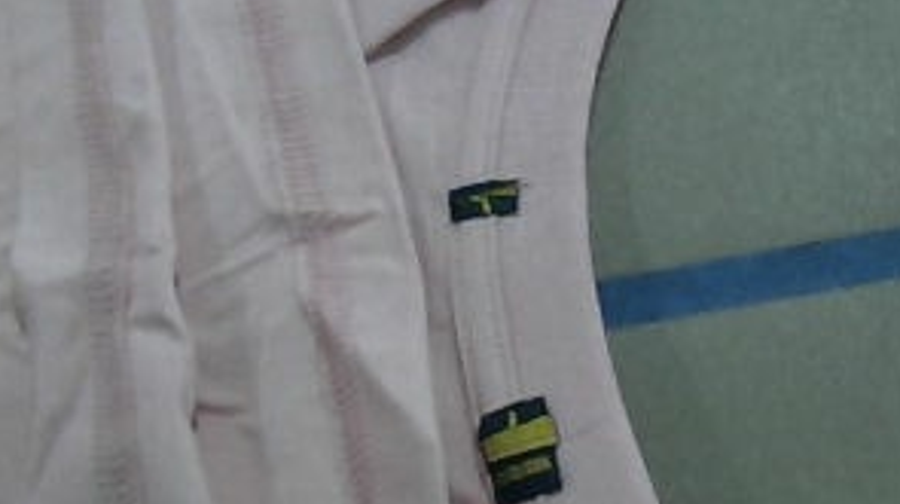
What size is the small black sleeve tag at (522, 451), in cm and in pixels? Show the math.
True size ≈ 1.5 cm
Edges: (510, 407), (535, 495)
Size in pixels = √((535 - 510)² + (495 - 407)²) = 91 px
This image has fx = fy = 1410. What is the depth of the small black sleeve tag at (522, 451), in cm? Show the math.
Depth = focal length × true size / size in pixels = 1410 × 1.5 / 91 = 23.2 cm
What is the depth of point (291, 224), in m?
0.237
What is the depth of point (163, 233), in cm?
23.4
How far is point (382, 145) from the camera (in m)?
0.245
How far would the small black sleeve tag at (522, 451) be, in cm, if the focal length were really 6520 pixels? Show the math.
Depth = focal length × true size / size in pixels = 6520 × 1.5 / 91 = 107.5 cm
